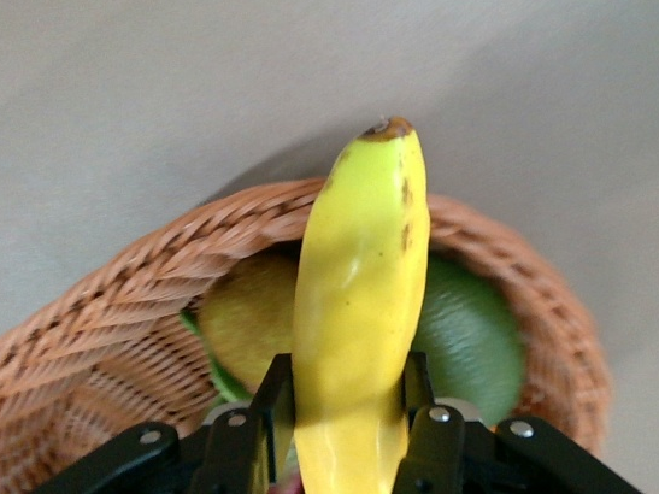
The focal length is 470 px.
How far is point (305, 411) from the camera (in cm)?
14.2
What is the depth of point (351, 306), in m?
0.134
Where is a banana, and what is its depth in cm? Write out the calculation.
Position in the image: (365, 241)
Edge pixels: (295, 299), (419, 312)
Size in the image = √((419 − 295)² + (312 − 299)²) = 125 px
Actual size ≈ 3.8 cm
Distance = focal length × actual size / size in the image = 470 × 3.8 / 125 = 14.3 cm
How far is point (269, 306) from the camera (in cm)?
20.1
